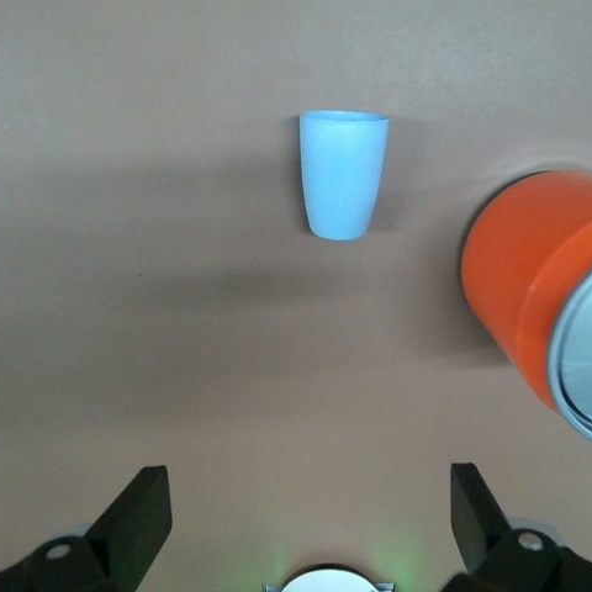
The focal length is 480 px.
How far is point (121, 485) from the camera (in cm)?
60.2
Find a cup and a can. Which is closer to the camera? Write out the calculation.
Cup: pixel (343, 173), depth ≈ 39.9 cm
Can: pixel (586, 321), depth ≈ 30.3 cm
Comparison: 30.3 < 39.9
Answer: can
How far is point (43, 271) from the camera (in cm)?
49.6
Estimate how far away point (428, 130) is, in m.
0.45
